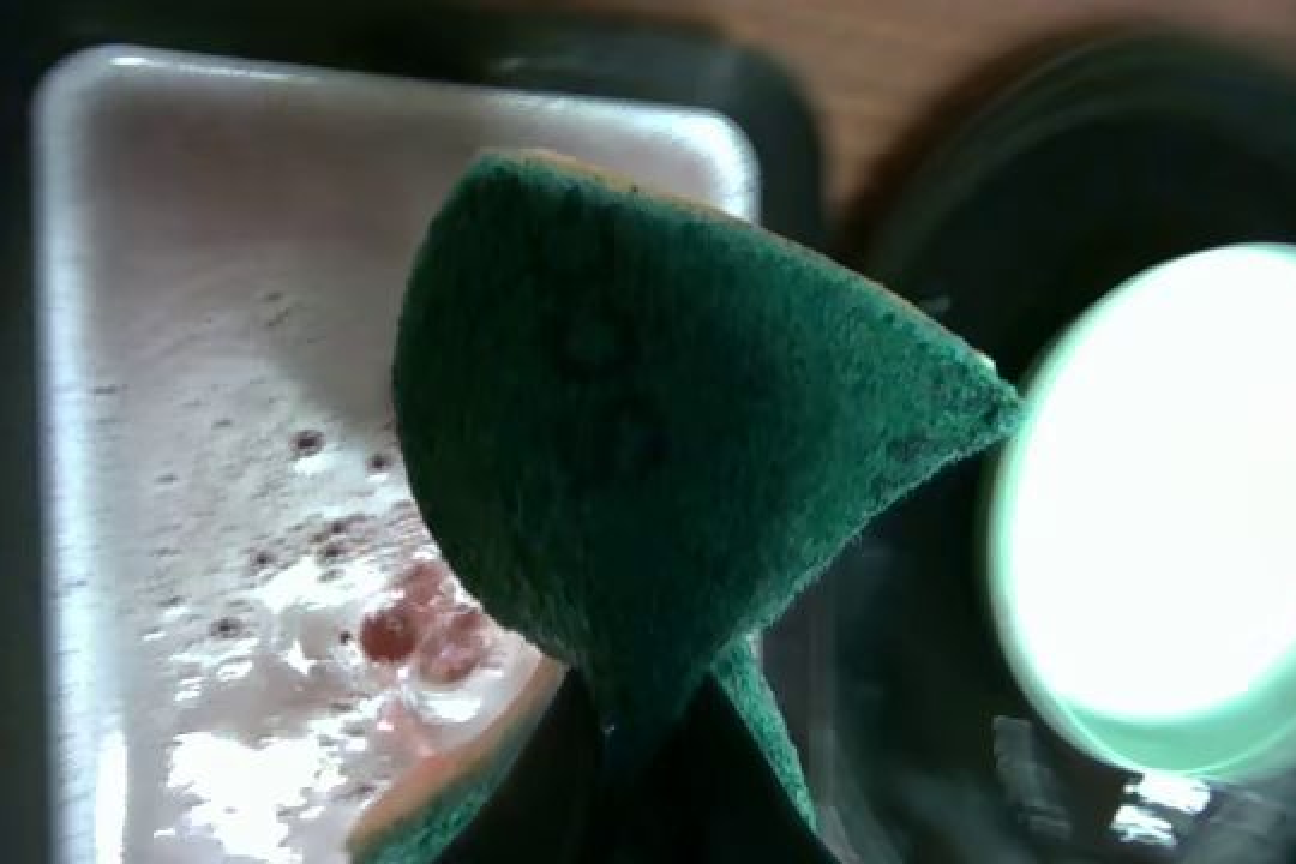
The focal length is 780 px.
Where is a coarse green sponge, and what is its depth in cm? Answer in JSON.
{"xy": [658, 409], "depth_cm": 7.6}
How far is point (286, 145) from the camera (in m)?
0.186
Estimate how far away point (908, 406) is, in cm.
8.0
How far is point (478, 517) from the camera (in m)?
0.083
